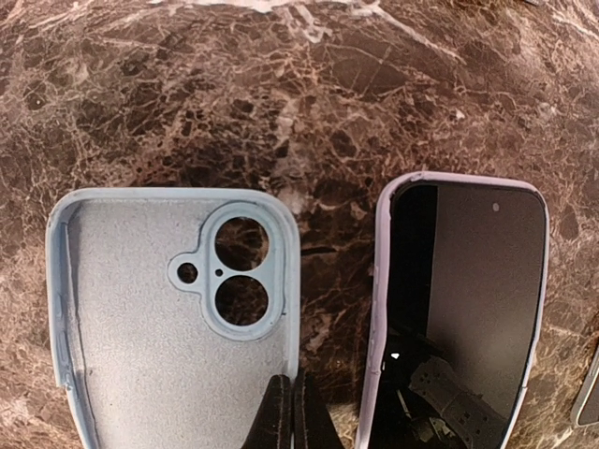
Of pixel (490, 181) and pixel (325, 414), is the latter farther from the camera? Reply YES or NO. NO
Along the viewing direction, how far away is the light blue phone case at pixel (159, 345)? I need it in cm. About 10.1 centimeters.
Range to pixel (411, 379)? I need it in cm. About 10.3 centimeters.
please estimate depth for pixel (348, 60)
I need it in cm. Roughly 11.2 centimeters from the viewpoint.
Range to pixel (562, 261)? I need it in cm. I'd estimate 11.4 centimeters.
